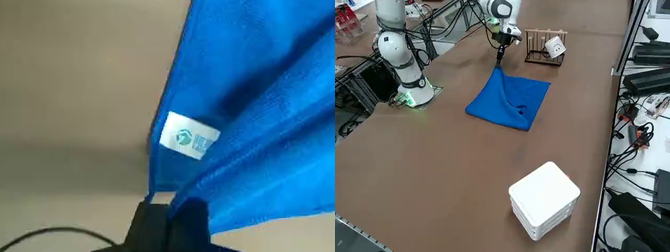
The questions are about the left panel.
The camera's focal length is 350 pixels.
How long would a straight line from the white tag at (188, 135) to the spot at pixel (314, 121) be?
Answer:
approx 8.4 centimetres
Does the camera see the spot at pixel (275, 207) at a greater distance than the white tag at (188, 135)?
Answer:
yes
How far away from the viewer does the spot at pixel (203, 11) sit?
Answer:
18.1 centimetres.
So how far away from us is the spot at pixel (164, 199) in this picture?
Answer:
23.3 centimetres, roughly.
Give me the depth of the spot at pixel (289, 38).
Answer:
Depth: 19.9 centimetres.
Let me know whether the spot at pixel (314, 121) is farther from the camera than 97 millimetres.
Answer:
yes
